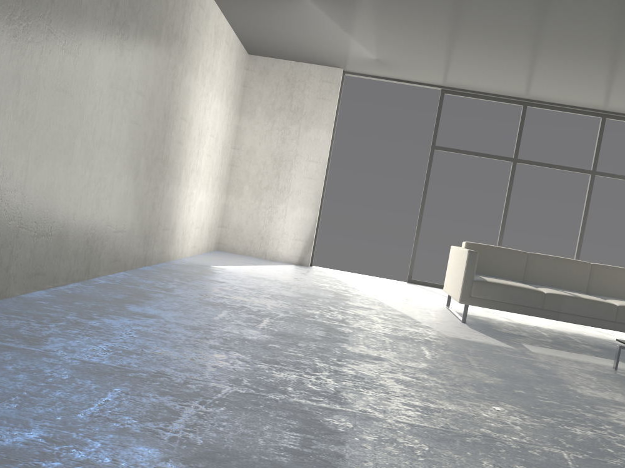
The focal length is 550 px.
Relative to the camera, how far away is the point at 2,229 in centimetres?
264

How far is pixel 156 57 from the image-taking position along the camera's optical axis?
13.5 feet

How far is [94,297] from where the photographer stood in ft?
10.3

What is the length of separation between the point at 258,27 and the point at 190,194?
191cm

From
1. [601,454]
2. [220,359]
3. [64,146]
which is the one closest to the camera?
[601,454]

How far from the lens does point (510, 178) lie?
22.7ft

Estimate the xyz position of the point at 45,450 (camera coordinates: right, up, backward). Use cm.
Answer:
(-65, -53, -135)

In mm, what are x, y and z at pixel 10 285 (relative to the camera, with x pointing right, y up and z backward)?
(-1517, -259, -2787)

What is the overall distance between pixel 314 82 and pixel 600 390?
503 cm

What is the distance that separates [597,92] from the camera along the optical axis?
19.9ft

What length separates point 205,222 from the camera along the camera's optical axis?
6.30 m

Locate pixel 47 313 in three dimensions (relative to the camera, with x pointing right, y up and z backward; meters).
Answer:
(-1.25, -0.38, -2.62)

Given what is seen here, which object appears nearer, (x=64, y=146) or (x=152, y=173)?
(x=64, y=146)

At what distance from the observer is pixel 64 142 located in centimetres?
305

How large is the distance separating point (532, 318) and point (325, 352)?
11.5 feet

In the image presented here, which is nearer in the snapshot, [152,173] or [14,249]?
[14,249]

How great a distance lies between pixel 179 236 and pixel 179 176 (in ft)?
2.10

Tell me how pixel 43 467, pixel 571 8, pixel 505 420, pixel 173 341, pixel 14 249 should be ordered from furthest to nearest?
pixel 571 8 > pixel 14 249 > pixel 173 341 > pixel 505 420 > pixel 43 467

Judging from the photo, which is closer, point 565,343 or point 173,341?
point 173,341

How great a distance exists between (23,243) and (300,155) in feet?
14.5

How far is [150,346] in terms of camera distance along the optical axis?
7.79 ft

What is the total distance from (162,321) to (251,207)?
4212 mm

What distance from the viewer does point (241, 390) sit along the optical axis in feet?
6.60
